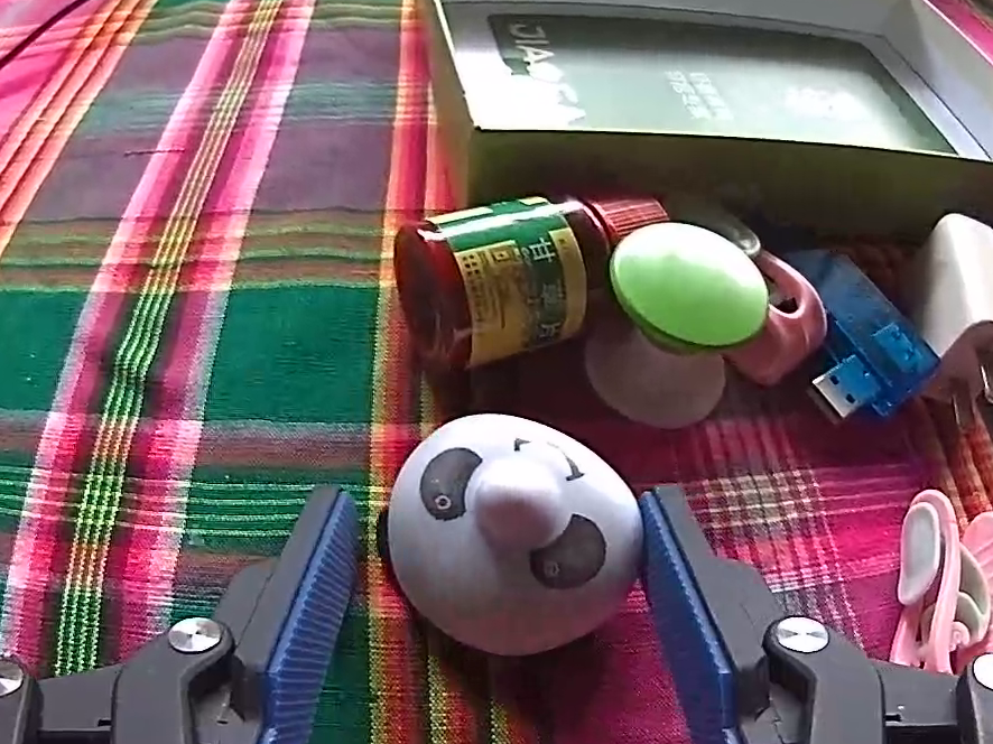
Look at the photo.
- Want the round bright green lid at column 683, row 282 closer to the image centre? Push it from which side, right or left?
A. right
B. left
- A
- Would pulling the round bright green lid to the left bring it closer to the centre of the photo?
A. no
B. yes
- B
